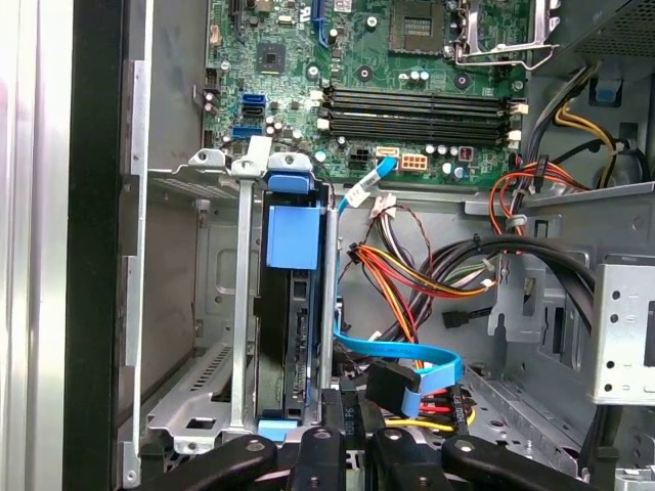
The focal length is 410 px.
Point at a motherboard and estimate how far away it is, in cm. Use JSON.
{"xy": [353, 82], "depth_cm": 30.6}
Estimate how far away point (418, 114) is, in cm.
30.5
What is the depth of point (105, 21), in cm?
14.9
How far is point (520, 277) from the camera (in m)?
0.274
